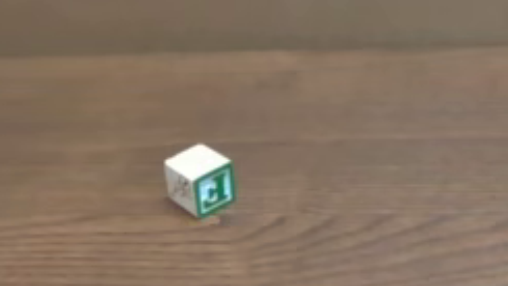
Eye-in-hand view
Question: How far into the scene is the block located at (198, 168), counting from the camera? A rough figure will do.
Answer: 16 inches

